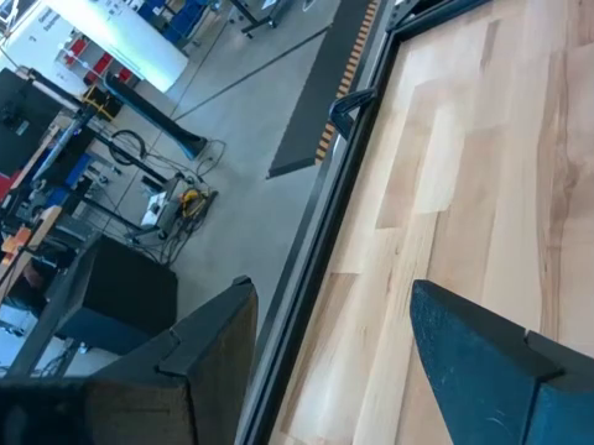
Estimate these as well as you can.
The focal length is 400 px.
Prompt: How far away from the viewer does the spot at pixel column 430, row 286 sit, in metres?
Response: Approx. 0.10m

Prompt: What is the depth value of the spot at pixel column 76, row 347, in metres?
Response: Approx. 2.51m

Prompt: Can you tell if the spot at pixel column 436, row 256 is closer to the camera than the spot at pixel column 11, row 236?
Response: Yes

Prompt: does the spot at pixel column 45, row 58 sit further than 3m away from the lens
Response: Yes

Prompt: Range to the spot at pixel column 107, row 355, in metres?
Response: Approx. 2.46m

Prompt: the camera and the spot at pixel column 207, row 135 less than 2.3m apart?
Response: No

